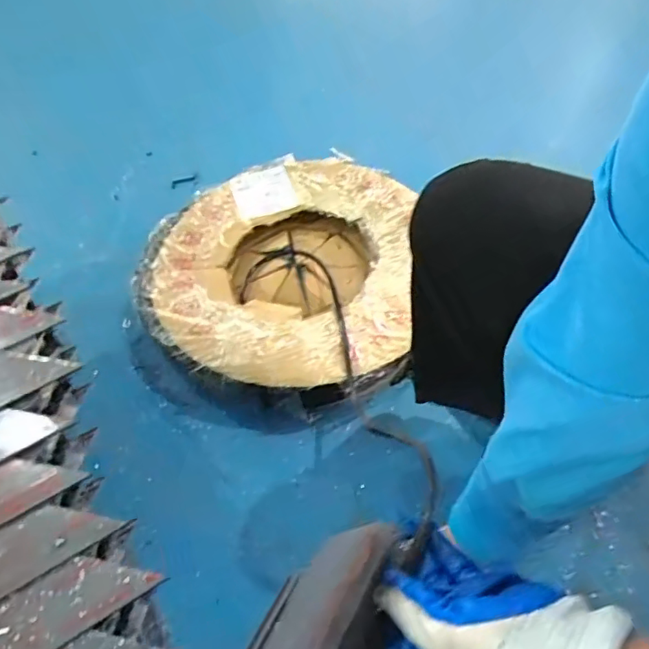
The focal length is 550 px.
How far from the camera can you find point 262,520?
70.5 cm

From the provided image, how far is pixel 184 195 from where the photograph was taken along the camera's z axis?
1.10 metres

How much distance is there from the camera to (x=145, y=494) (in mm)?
720

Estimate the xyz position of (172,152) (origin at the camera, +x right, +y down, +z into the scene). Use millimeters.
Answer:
(-279, -315, 1008)

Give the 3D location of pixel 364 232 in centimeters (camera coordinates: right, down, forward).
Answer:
(6.6, -15.4, 91.2)

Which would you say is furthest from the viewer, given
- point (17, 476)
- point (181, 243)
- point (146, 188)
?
point (146, 188)

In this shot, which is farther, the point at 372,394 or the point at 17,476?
the point at 372,394

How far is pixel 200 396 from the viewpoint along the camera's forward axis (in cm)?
80.0

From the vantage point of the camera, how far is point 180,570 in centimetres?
65.7

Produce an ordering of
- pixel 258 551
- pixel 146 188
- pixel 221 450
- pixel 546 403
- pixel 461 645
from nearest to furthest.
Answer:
pixel 461 645 → pixel 546 403 → pixel 258 551 → pixel 221 450 → pixel 146 188

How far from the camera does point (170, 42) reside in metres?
0.70

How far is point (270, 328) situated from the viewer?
2.579 feet

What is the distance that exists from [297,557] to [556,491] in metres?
0.38

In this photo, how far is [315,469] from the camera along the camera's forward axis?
73.7 cm

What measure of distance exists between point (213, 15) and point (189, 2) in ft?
0.24

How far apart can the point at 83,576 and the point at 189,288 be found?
49.3cm

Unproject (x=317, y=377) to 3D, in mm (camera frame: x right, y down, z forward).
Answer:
(-10, 70, 733)

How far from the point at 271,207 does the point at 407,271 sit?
287mm

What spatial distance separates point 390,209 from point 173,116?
0.39 meters

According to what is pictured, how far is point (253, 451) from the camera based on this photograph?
76.7 cm

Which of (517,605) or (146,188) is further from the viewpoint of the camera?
(146,188)

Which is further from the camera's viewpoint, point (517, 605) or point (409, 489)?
point (409, 489)

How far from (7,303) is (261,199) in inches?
19.67
